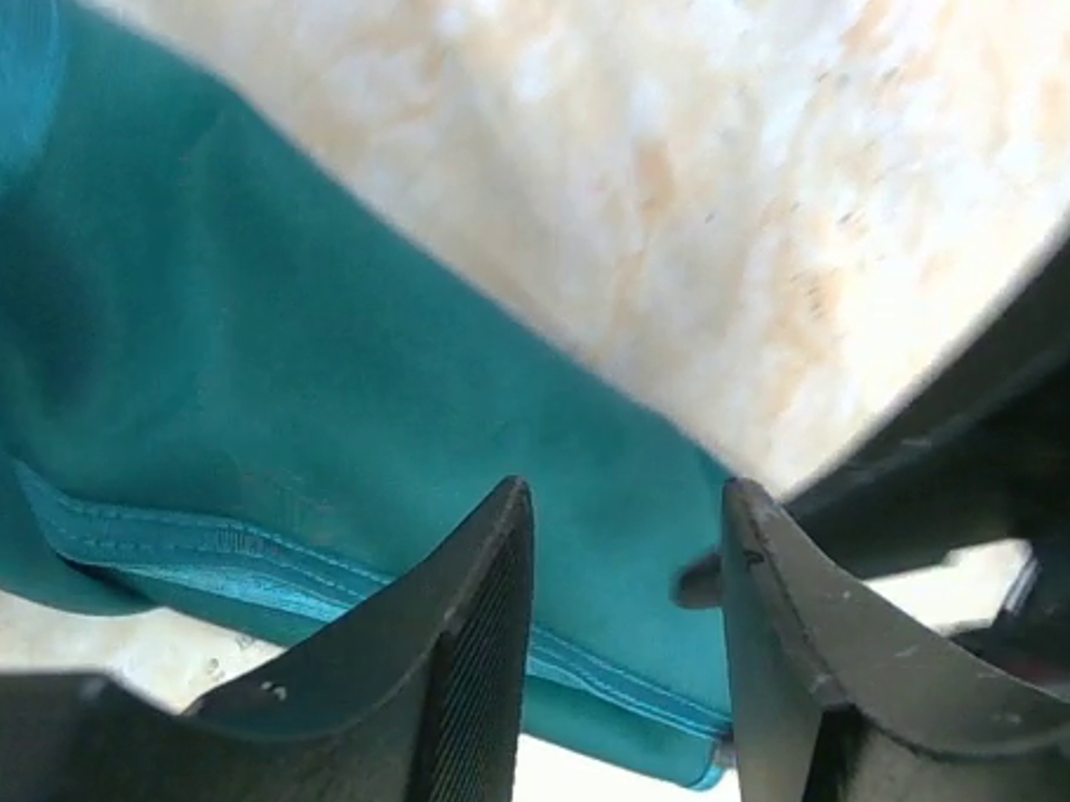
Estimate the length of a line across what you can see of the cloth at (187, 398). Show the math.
True size ~ 8.2 cm
Edge pixels: (131, 610), (261, 121)
Size in pixels = sqrt((261 - 131)**2 + (610 - 121)**2) = 506 px
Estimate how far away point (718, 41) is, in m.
0.260
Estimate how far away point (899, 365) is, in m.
0.352
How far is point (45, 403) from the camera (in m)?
0.140
